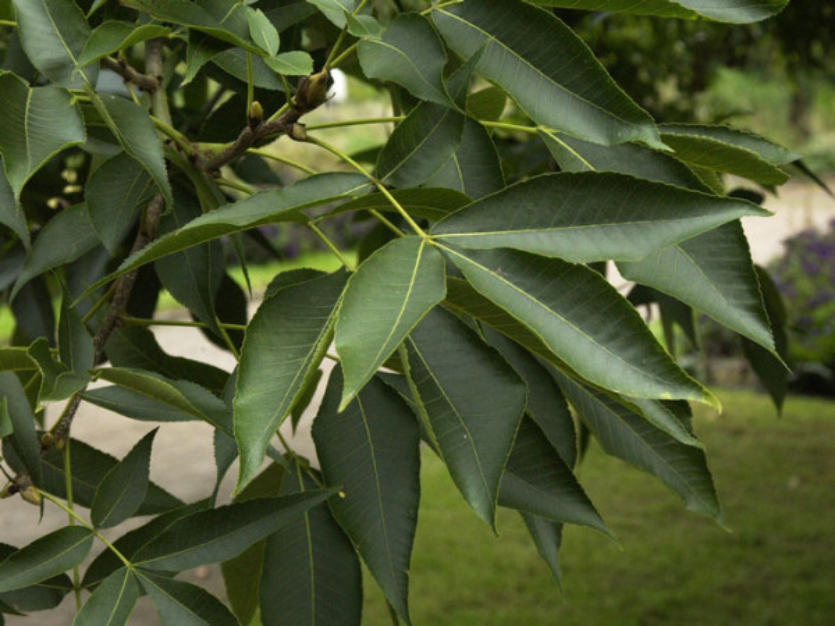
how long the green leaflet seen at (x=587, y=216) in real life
0.13 metres
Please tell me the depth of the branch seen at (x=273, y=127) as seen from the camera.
0.71 metres
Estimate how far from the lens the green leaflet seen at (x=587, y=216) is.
0.63 metres
